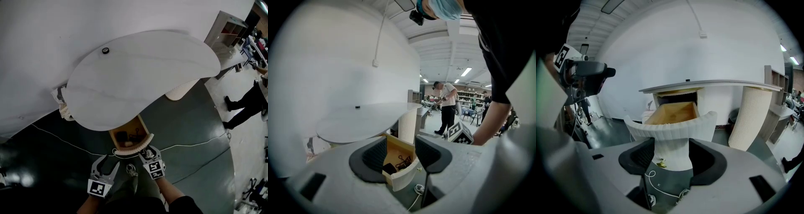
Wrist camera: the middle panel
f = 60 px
Estimate depth: the surface at <417, 79>. [m] Roughly is fine.
around 2.2 m
Estimate depth: the surface at <379, 55>. [m] Roughly is fine.
around 0.8 m
Estimate depth: the surface at <359, 122>. [m] Roughly is fine.
around 0.3 m
Estimate depth: the surface at <422, 118>. [m] Roughly is fine.
around 2.1 m
